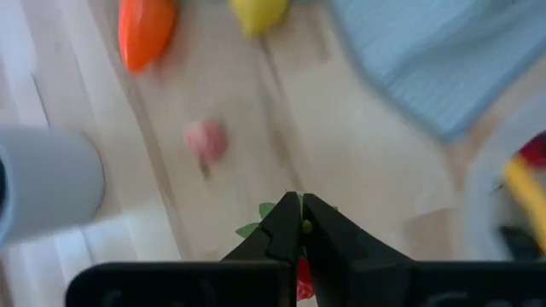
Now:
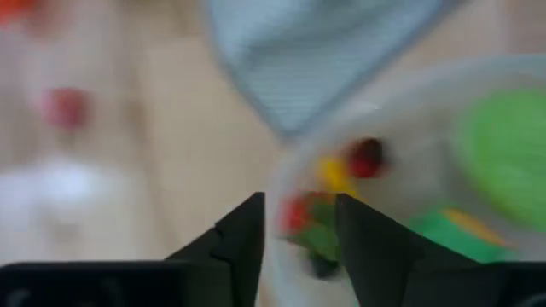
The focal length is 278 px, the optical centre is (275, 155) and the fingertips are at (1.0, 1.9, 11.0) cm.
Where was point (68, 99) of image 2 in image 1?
[211, 129]
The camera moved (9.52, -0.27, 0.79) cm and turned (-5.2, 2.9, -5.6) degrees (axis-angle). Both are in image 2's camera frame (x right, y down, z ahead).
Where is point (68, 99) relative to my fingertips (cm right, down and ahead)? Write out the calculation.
In image 1: (211, 129)
Lens distortion: small
With the camera's turn undone = (211, 129) rotated by (5.2, -2.9, 5.6) degrees = (199, 96)
Disparity in x = 199 - 68 = 131 px
Pixels from centre = 199 - 275 = -76 px
Depth = (focal length × move right - pixels from centre × move ahead) / disparity = (278 × 9.52 - (-76) × 0.79) / 131 = (2646.56 - (-60.04)) / 131 = 2706.6 / 131 = 20.7 cm
Right of the camera ≈ -15.7 cm
Down from the camera ≈ -4.3 cm
From the fingertips = (right, down, depth) - fingertips = (-15.7, -4.3, 20.7) - (1.0, 1.9, 11.0) = (-16.7, -6.2, 9.7) cm
Would closing now pinch that exact spot? no
